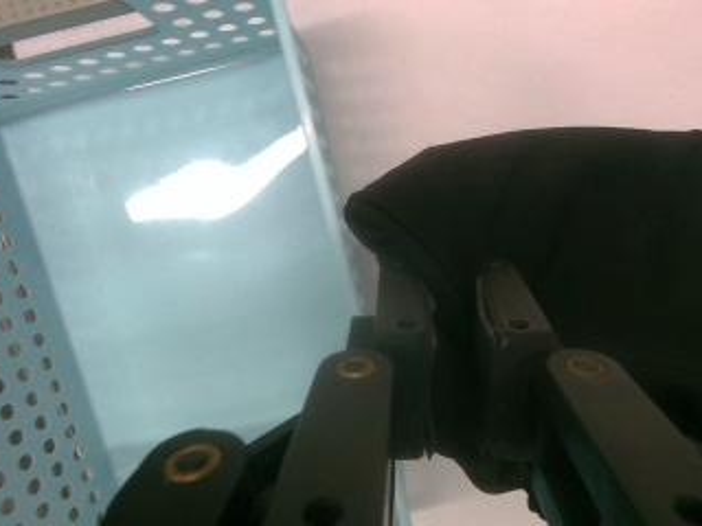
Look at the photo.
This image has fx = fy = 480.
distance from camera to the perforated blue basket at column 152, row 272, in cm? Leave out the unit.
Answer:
30.3
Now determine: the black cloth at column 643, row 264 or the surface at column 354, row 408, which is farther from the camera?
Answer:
black cloth at column 643, row 264
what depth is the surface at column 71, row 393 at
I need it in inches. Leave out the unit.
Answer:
12.2
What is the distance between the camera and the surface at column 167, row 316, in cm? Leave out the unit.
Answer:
30.7
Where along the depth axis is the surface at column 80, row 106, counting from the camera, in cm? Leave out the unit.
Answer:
29.1
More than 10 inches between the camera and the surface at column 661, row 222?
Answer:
No
